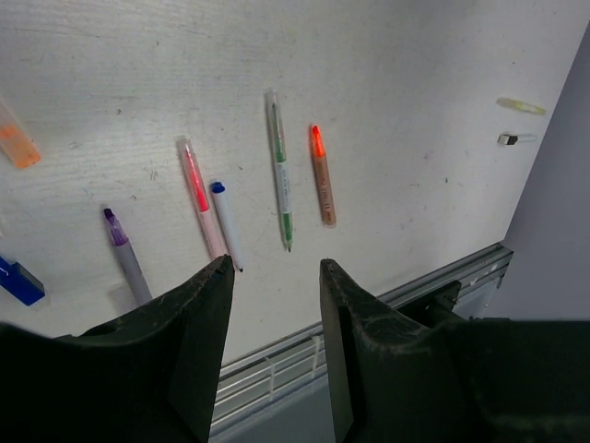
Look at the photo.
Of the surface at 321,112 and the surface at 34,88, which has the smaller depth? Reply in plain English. The surface at 34,88, by the look of it.
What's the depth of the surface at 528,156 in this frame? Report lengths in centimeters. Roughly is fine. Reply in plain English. Depth: 60 centimetres.
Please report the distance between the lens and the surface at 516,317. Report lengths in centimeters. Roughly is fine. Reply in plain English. 76 centimetres, roughly.
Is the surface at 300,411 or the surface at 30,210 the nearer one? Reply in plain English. The surface at 30,210 is closest.
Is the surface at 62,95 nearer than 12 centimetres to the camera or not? no
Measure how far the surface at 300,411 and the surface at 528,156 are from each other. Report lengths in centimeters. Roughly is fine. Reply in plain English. Just about 55 centimetres.
